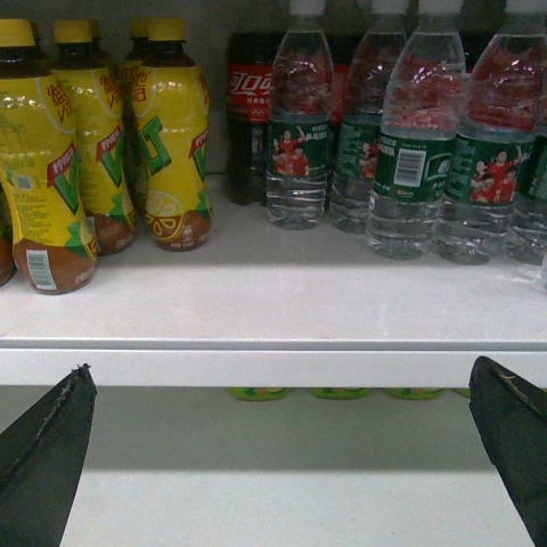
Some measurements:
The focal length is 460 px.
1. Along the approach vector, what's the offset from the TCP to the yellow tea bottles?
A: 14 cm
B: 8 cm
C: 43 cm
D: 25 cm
D
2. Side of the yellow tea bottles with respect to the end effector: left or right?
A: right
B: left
B
